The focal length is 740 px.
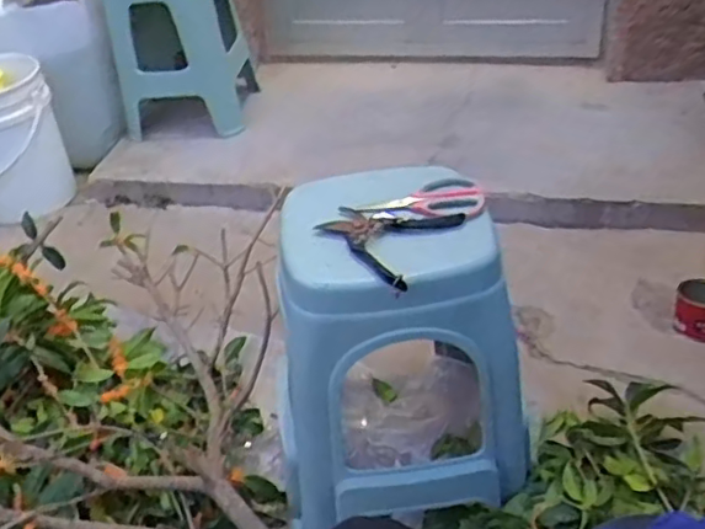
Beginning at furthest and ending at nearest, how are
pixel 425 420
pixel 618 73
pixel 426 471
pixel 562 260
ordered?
pixel 618 73
pixel 562 260
pixel 425 420
pixel 426 471

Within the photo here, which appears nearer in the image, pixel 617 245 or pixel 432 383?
pixel 432 383

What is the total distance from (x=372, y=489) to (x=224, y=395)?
0.404m

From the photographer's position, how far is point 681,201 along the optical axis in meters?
1.745

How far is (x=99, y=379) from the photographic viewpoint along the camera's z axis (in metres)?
1.354

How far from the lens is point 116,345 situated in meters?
1.502

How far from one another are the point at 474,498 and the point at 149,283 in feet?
2.734

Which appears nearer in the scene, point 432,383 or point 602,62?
point 432,383

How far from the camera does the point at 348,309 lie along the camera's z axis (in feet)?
2.899

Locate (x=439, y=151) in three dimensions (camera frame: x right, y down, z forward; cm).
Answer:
(25.4, -32.8, 214.5)

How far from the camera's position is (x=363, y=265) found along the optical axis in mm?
891

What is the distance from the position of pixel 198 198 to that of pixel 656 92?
137.5 cm

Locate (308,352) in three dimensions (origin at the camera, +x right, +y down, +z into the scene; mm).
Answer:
(-57, 113, 944)

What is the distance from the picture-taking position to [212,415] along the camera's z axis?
1278 millimetres

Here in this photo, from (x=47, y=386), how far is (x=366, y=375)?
0.579 meters

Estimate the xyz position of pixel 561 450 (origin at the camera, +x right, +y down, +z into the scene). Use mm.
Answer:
(336, 299, 1182)

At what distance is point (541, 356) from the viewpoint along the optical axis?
143.2 cm

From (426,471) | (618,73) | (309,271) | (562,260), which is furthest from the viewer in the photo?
(618,73)

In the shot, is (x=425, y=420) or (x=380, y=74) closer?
(x=425, y=420)

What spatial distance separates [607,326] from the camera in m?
1.474

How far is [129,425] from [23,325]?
15.29 inches

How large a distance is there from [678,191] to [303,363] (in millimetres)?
1178

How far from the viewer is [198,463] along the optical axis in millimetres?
1100
